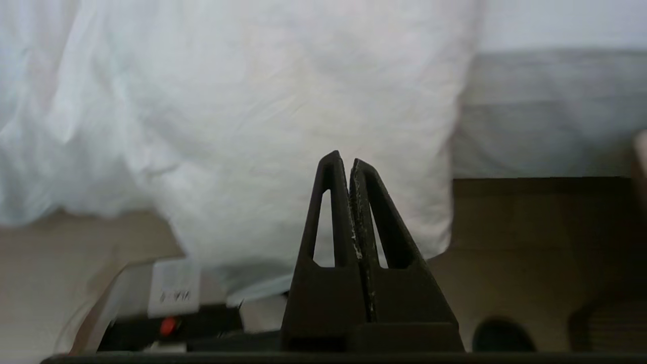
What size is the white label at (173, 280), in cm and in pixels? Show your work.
Physical size ≈ 10.0 cm
Edge pixels: (173, 314), (174, 260)
Size in pixels = √((174 − 173)² + (314 − 260)²) = 54 px
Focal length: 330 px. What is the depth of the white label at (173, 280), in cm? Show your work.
Distance = focal length × physical size / size in pixels = 330 × 10.0 / 54 = 61.1 cm
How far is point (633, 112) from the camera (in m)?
0.311
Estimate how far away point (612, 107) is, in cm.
30.9
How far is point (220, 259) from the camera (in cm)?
36.9
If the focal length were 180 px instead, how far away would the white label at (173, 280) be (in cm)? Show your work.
Distance = focal length × physical size / size in pixels = 180 × 10.0 / 54 = 33.3 cm
